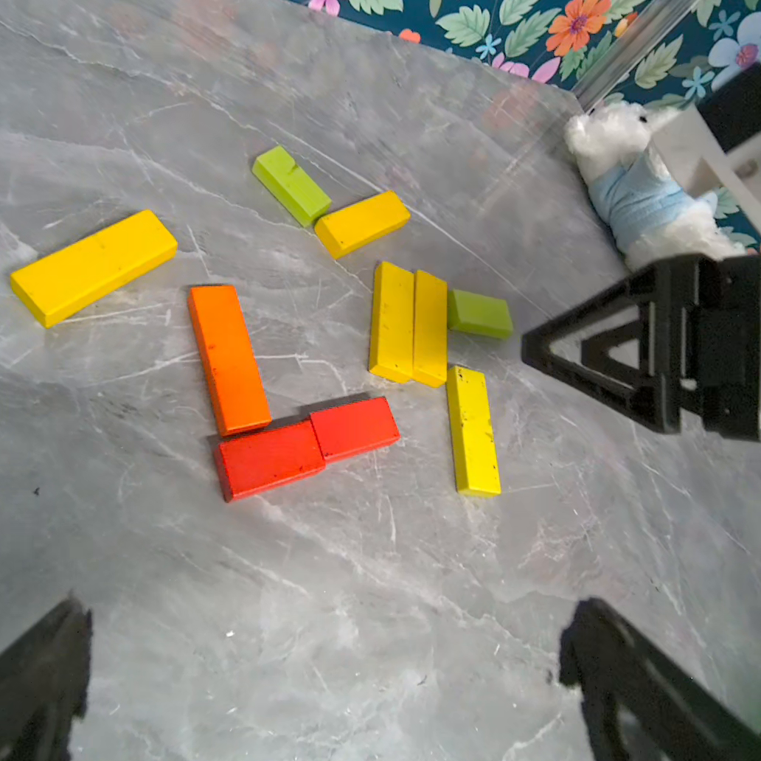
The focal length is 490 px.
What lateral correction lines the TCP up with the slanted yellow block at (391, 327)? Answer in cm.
My estimate is 3.8 cm right.

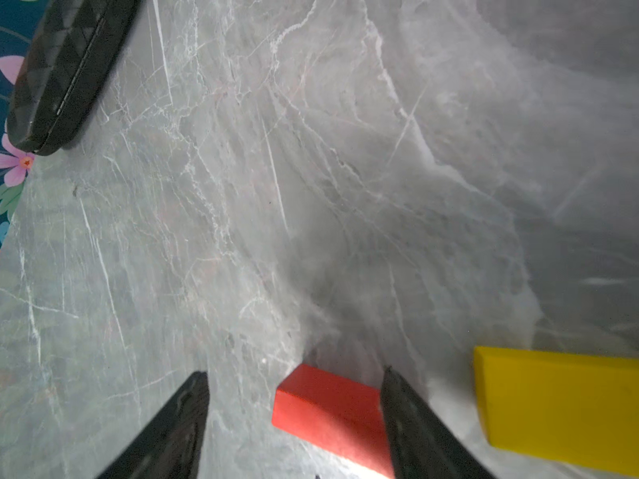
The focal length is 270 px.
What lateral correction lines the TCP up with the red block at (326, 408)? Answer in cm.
My estimate is 1.6 cm right.

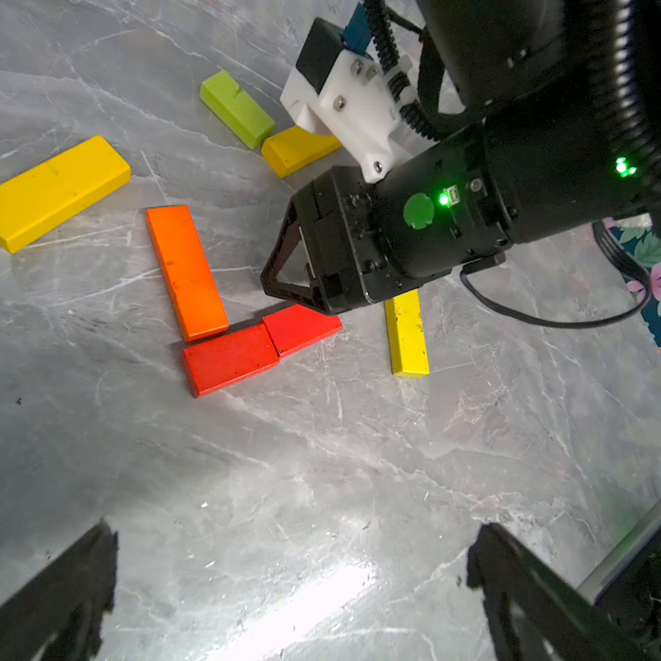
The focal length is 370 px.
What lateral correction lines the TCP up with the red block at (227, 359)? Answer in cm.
My estimate is 4.9 cm left.

